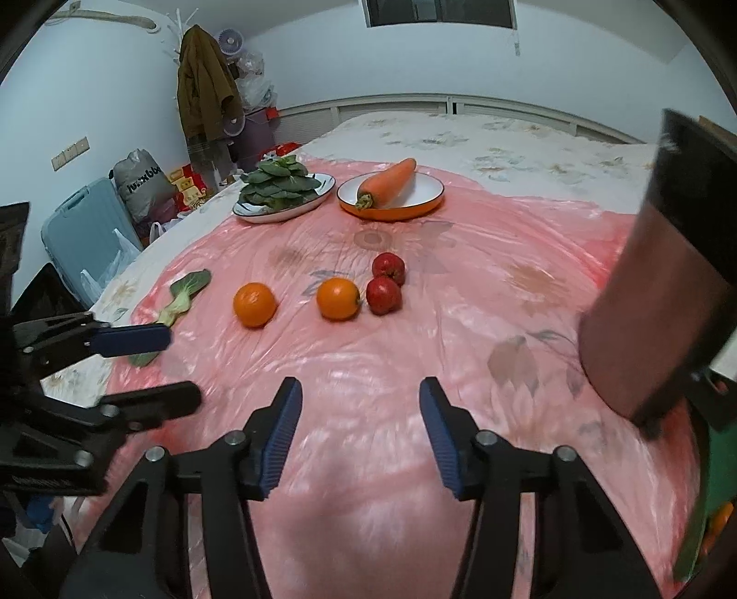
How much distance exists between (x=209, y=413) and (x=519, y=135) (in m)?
1.121

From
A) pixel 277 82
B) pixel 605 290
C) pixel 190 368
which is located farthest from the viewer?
pixel 277 82

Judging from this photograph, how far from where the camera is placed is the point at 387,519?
0.134m

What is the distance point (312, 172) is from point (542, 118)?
164.7 centimetres

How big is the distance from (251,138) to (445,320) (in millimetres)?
2102

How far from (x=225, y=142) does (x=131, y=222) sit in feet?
2.815

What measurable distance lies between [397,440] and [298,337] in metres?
0.132

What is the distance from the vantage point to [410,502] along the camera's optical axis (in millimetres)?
140

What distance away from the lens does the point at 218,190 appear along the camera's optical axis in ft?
4.946

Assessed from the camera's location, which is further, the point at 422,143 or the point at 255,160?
the point at 255,160

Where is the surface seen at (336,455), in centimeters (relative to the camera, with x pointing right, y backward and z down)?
(-1.6, -17.0, 9.7)

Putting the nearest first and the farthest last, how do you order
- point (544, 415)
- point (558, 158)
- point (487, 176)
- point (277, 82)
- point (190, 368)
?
point (544, 415)
point (190, 368)
point (487, 176)
point (558, 158)
point (277, 82)

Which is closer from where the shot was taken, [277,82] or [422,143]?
[422,143]

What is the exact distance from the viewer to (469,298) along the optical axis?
0.848 ft

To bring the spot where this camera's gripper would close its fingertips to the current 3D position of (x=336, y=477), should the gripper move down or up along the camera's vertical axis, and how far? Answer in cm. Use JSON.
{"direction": "down", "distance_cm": 7.1}

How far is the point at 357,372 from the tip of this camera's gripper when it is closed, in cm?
9.0

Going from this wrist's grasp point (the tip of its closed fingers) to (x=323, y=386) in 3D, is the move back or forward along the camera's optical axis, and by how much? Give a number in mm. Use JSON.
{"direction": "forward", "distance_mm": 84}

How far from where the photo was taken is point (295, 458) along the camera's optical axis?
0.171 meters

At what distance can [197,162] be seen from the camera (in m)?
1.490

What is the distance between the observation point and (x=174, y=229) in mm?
528

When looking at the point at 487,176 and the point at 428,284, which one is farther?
the point at 487,176

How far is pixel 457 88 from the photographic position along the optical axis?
128.5 cm

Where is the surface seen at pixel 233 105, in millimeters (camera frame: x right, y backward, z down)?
(-771, -1256, -1231)

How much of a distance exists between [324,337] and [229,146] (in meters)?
2.051

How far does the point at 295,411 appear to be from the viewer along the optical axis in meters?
0.112

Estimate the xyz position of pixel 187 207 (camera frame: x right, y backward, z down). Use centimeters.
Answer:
(-106.2, -142.0, -62.2)

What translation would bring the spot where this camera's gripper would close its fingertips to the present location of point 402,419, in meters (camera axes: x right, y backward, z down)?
(0.027, -0.055, 0.039)
